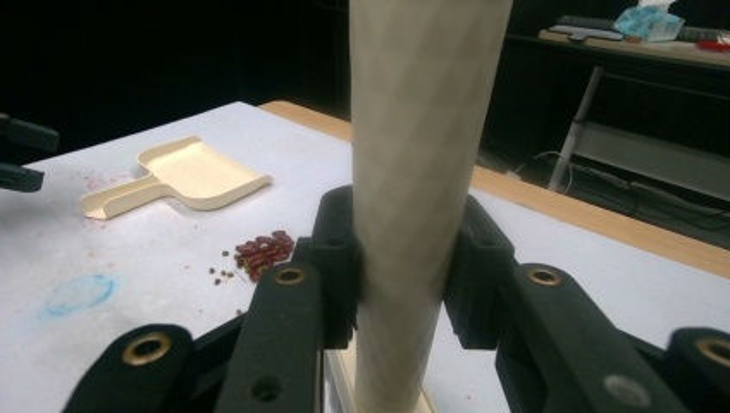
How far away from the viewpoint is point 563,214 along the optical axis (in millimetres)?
475

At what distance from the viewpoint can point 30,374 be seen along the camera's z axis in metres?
0.260

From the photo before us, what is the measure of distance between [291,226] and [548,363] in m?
0.369

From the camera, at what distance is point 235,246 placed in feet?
1.235

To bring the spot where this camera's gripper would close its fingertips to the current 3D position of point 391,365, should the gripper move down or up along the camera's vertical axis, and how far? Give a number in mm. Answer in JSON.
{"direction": "down", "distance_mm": 37}

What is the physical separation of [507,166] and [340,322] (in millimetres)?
1949

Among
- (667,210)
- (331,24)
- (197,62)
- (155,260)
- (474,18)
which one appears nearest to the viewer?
(474,18)

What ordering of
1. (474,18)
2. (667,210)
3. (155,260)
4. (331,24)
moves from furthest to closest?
(667,210) → (331,24) → (155,260) → (474,18)

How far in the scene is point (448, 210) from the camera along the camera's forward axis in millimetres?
74

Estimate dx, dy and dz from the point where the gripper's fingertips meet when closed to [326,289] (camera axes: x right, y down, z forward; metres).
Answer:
(-0.017, 0.011, -0.034)

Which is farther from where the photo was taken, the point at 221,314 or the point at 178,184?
the point at 178,184

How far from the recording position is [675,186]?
165.1 centimetres

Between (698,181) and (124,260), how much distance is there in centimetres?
177.0

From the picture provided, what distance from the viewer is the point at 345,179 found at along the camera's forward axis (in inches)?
19.48

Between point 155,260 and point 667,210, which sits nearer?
point 155,260

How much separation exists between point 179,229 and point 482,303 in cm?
38.6

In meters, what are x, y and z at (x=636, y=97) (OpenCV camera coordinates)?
(0.996, -0.400, 1.360)

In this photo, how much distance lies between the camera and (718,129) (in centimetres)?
125.9

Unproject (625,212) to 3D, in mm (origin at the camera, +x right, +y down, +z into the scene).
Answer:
(1157, 28, 1644)

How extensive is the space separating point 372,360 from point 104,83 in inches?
49.61

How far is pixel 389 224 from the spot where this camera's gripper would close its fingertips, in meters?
0.038

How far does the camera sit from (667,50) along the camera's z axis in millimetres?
941

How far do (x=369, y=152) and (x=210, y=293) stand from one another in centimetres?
30.3

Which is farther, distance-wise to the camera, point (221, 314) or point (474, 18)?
point (221, 314)

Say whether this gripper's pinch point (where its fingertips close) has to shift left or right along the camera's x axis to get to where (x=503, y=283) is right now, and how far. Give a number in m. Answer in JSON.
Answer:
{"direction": "right", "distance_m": 0.019}

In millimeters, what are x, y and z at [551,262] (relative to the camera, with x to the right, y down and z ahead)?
(187, 56, 373)

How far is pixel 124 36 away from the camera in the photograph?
1050mm
